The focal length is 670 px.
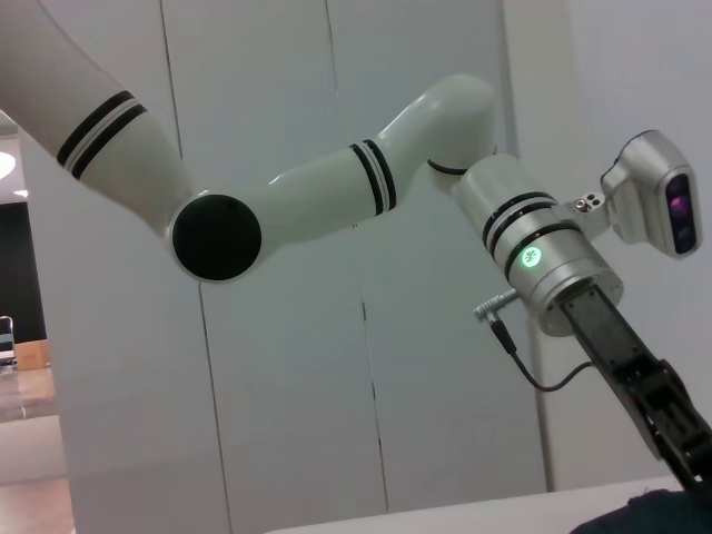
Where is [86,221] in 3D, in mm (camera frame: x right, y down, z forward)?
(-649, -113, 1589)

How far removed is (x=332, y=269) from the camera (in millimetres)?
1572

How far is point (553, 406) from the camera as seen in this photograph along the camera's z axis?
145.6 cm

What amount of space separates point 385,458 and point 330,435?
0.453ft

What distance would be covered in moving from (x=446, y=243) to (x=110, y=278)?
0.791 m

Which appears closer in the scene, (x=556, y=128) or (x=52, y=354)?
(x=556, y=128)

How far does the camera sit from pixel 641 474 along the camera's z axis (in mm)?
1076

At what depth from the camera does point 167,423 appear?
1596 millimetres

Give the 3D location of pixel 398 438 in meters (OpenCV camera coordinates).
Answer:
(0.082, 0.393, 1.571)

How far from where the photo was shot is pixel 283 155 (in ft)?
5.152

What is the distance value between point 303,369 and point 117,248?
521mm

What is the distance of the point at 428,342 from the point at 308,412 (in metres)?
0.327

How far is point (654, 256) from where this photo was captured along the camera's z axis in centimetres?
90.8

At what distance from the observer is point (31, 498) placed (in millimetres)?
2647

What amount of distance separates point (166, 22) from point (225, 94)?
21.3 centimetres

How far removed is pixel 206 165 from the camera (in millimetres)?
1581

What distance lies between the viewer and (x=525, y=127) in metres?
1.445

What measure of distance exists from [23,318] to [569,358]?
4.953 metres

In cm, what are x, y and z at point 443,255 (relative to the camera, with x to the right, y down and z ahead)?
(18.4, -3.4, 155.0)

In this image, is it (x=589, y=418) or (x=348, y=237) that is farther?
(x=348, y=237)
